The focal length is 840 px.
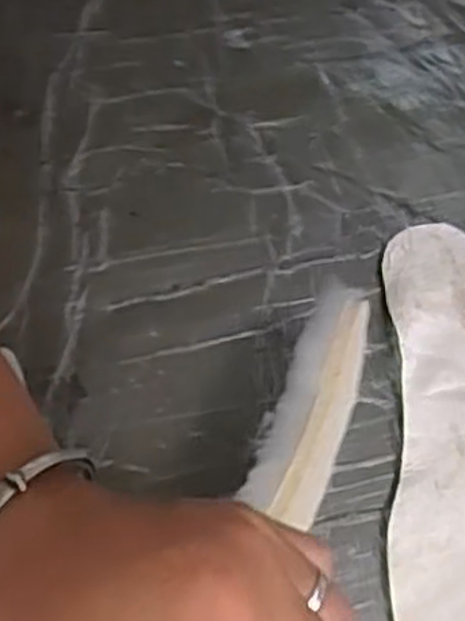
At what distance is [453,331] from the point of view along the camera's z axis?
522mm

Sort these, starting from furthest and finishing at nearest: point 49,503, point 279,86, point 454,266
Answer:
point 279,86
point 454,266
point 49,503

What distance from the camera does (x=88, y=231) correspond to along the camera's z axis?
560 millimetres

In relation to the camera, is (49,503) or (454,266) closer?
(49,503)

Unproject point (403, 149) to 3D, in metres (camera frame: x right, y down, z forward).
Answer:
(0.120, -0.113, 0.576)

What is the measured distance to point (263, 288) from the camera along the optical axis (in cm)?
54.2

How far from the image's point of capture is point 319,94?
587 millimetres

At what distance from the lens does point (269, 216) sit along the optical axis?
0.557 m

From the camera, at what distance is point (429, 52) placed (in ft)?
1.961

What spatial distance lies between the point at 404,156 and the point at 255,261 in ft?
0.432

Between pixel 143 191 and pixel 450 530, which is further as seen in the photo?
pixel 143 191

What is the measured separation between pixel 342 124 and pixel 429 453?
0.234 meters

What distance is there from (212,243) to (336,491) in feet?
0.572

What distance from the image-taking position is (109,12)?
1.991ft

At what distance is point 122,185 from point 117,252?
0.163 ft

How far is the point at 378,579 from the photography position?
1.612ft

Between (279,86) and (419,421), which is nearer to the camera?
(419,421)

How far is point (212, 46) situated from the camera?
60.5 centimetres

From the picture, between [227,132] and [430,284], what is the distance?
6.95 inches

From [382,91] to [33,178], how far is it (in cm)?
25.3

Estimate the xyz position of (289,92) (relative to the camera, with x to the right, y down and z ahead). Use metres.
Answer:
(0.041, -0.156, 0.588)

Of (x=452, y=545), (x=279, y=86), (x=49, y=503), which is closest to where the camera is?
(x=49, y=503)

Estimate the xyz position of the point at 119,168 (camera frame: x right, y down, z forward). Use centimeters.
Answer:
(-7.7, -9.7, 57.4)
